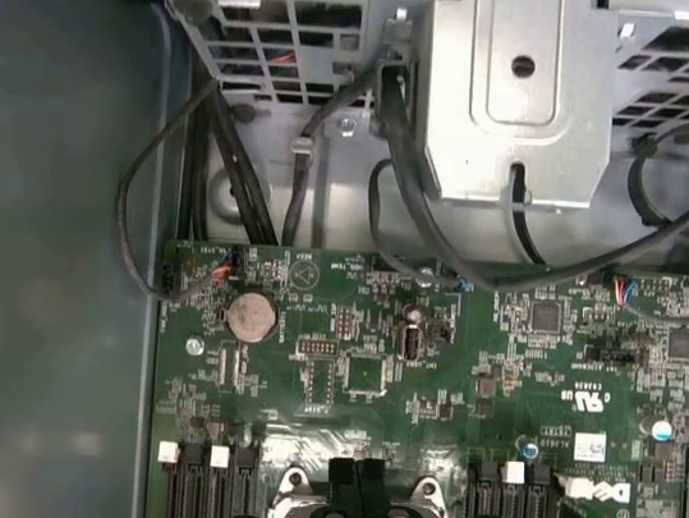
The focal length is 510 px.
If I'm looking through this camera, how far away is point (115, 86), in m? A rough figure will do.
0.17 m.
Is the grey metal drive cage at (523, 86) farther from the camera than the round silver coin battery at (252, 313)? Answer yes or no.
No.
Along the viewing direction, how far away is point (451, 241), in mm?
228 mm.
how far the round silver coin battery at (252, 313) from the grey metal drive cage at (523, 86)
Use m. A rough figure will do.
0.13 m.
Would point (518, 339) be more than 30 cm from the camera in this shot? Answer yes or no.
No.
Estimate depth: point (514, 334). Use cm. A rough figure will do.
21 cm.
